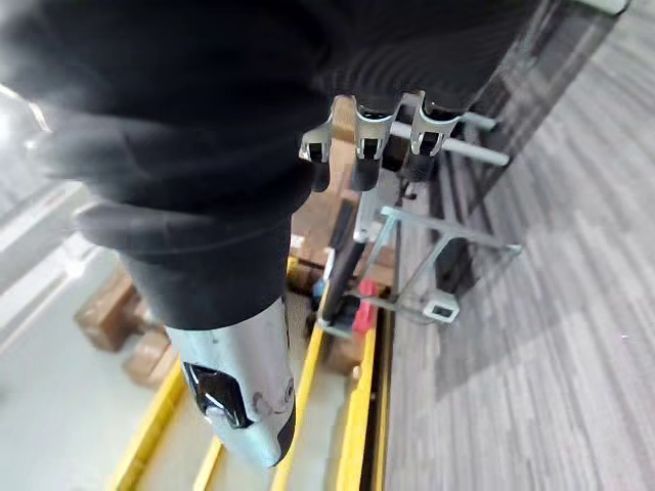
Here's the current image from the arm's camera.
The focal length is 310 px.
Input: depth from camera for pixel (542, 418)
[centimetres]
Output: 85.9cm.
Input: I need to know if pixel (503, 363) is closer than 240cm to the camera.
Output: Yes.
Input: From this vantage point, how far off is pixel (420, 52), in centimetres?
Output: 5.5cm.
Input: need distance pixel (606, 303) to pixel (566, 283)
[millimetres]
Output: 142mm.
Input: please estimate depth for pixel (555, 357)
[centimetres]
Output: 88.1cm.
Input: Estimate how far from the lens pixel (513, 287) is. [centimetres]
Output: 114.3cm.
